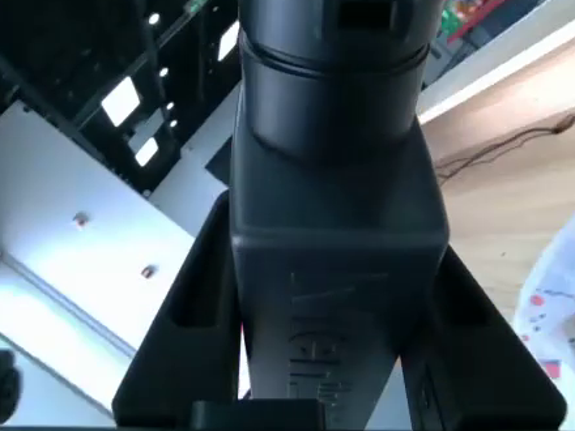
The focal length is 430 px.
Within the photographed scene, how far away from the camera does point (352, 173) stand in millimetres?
73

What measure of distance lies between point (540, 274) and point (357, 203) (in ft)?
1.369

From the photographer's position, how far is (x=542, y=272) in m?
0.412

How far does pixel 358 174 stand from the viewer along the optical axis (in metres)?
0.073

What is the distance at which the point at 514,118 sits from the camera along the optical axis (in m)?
0.842

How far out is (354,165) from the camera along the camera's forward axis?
2.89 inches

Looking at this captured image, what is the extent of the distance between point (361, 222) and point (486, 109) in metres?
0.924

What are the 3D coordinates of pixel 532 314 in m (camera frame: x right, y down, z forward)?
(0.234, 0.094, 0.407)

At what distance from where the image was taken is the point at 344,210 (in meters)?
0.069

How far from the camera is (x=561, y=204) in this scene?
0.587 metres

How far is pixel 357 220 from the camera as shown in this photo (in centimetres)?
6.8

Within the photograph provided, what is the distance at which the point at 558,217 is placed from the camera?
0.572 metres

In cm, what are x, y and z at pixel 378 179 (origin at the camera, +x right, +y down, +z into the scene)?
(1.5, -0.6, 7.2)

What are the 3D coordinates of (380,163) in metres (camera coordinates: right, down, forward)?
(0.016, -0.009, 0.074)
